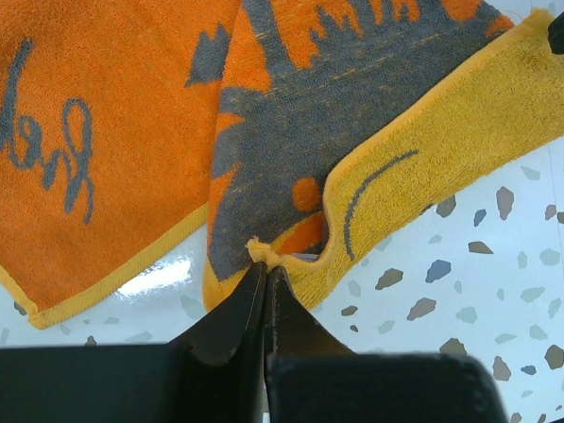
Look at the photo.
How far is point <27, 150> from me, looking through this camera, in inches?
It's about 7.1 in away.
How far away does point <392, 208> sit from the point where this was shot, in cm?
Approximately 20.6 cm.
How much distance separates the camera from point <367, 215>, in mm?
Depth: 203 mm.
